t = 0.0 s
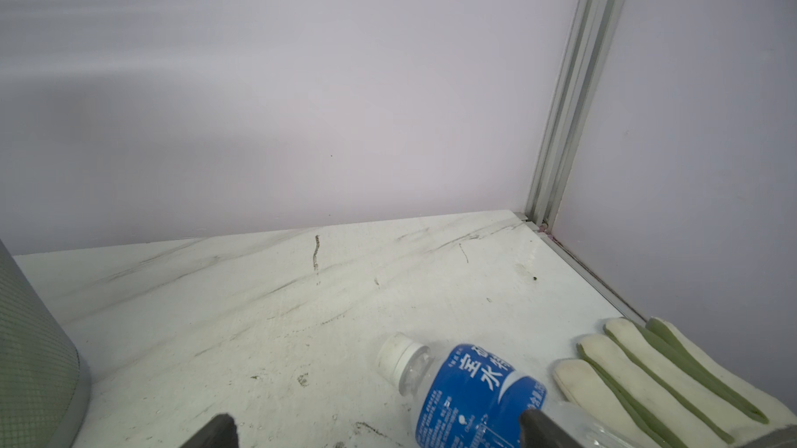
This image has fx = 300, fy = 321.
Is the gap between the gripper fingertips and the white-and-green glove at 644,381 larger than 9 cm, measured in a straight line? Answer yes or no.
Yes.
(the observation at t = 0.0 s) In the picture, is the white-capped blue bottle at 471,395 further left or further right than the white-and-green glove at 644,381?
Left.
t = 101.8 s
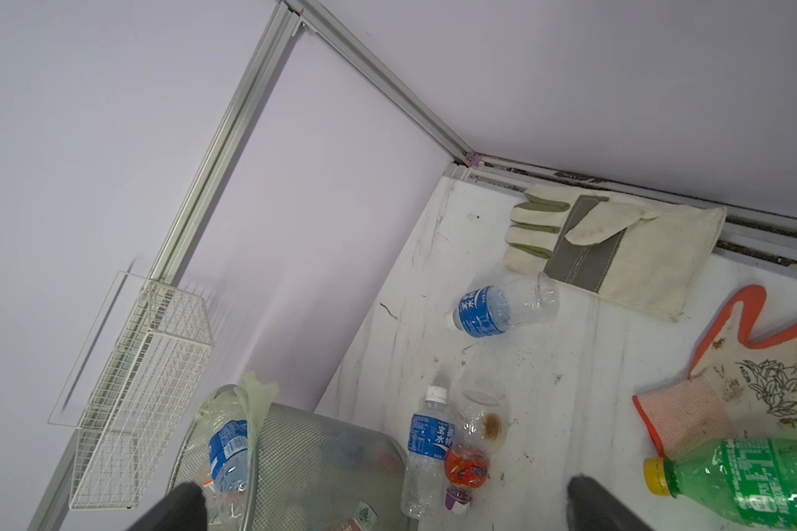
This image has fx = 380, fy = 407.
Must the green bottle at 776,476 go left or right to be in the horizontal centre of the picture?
Left.
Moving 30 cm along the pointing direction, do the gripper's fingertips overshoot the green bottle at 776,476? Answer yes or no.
Yes.
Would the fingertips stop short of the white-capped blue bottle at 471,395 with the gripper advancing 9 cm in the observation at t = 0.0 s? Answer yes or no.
No.
